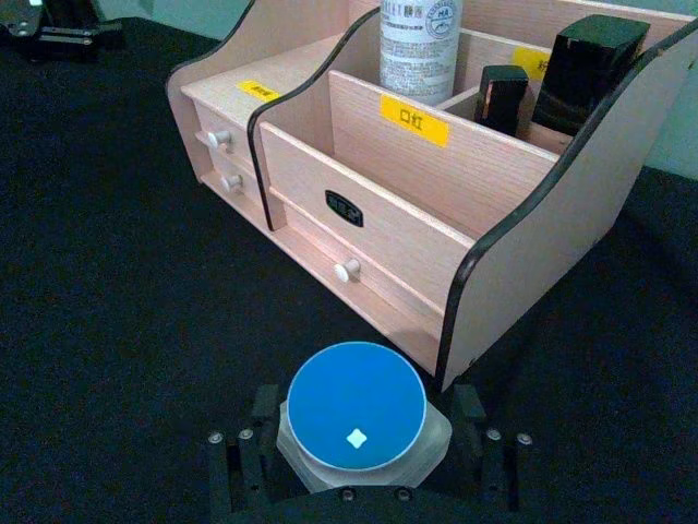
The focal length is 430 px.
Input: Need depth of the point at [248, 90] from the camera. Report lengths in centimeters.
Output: ~31.2 centimeters
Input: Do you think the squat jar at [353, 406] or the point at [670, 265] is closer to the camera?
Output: the squat jar at [353, 406]
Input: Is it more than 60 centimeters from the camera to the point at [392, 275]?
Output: no
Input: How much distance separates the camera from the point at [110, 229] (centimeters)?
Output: ~34.0 centimeters
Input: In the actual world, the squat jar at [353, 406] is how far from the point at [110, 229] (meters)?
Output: ~0.273 meters
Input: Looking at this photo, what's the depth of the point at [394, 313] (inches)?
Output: ~10.0 inches
